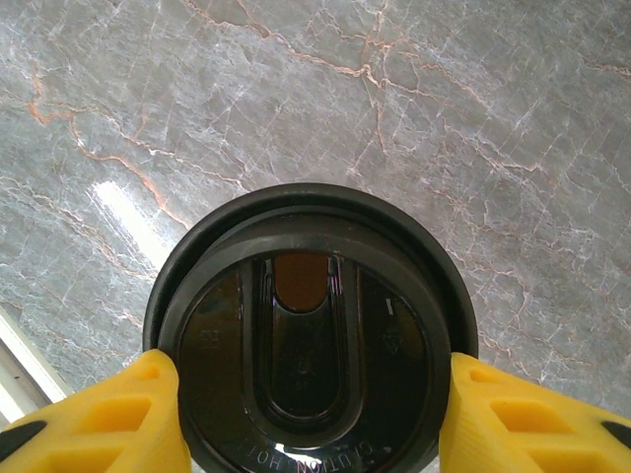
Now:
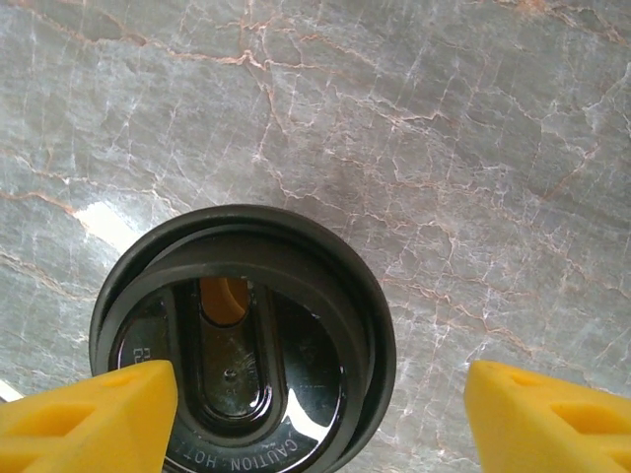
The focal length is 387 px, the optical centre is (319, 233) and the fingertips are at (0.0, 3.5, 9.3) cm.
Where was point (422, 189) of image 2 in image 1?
[507, 238]
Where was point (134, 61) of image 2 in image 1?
[252, 50]
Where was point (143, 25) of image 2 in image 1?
[270, 17]
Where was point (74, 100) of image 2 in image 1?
[182, 74]
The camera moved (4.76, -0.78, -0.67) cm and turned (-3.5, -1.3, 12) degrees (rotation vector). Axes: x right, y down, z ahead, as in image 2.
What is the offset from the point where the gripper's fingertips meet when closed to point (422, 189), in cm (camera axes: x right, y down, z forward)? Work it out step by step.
Match in image 1: (507, 238)
Lens distortion: small
Without the rotation = (507, 238) rotated by (3.5, 1.3, -12) degrees = (513, 174)
Shift in x = 513 − 422 = 91 px
Pixels from centre = 513 − 319 = 194 px
Depth = (focal length × move right − pixels from centre × move ahead) ÷ shift = (387 × 4.76 − 194 × (-0.67)) ÷ 91 = (1842.12 − (-129.98)) ÷ 91 = 1972.1 ÷ 91 = 21.7 cm
Right of the camera = (x − centre x) × depth ÷ focal length = (422 − 319) × 21.7 ÷ 387 = 5.8 cm
Down from the camera = (y − centre y) × depth ÷ focal length = (189 − 233) × 21.7 ÷ 387 = -2.5 cm
From the fingertips = (right, down, depth) − fingertips = (5.8, -2.5, 21.7) − (0.0, 3.5, 9.3) = (5.8, -6.0, 12.4) cm
Would the fingertips close on that exact spot? no
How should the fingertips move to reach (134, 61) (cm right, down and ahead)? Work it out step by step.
Match in image 1: (252, 50)
Lens distortion: small
Without the rotation = (252, 50) rotated by (3.5, 1.3, -12) degrees = (219, 39)
Shift in x = 219 − 134 = 85 px
Pixels from centre = 219 − 319 = -100 px
Depth = (focal length × move right − pixels from centre × move ahead) ÷ shift = (387 × 4.76 − (-100) × (-0.67)) ÷ 85 = (1842.12 − 67) ÷ 85 = 1775.12 ÷ 85 = 20.9 cm
Right of the camera ≈ -10.1 cm
Down from the camera ≈ -9.4 cm
From the fingertips = (right, down, depth) − fingertips = (-10.1, -9.4, 20.9) − (0.0, 3.5, 9.3) = (-10.1, -12.9, 11.6) cm
Would the fingertips close on that exact spot? no
